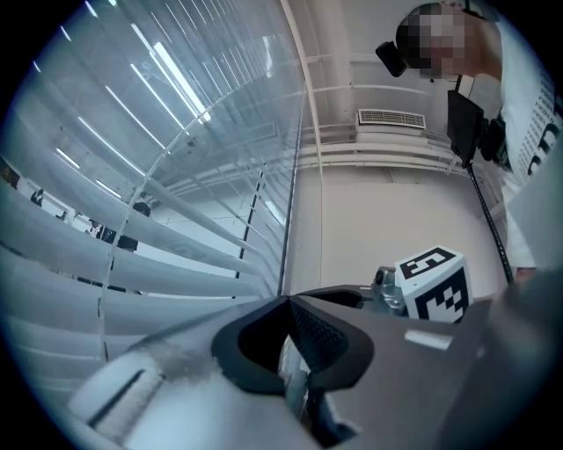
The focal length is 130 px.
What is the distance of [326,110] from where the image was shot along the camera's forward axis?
5.022ft

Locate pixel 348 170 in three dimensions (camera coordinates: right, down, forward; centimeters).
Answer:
(103.0, -87.5, 187.0)

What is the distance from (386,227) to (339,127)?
4.998ft

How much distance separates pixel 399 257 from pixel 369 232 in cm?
49.3

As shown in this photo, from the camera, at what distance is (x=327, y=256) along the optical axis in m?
1.436

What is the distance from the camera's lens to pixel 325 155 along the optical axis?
5.119 feet

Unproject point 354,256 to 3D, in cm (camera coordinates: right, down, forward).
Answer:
(80.8, 34.8, 138.7)

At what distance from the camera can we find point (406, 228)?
1364 mm

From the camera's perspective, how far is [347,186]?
1.728 metres

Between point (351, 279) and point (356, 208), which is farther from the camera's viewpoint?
point (356, 208)

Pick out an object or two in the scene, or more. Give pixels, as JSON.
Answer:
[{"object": "slats", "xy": [132, 263]}]

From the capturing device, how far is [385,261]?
4.232 ft

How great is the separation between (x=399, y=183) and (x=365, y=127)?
3.383 ft

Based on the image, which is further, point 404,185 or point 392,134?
point 404,185

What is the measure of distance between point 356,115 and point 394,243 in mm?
1633

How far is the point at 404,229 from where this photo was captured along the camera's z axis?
1365 millimetres

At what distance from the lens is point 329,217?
5.246 feet
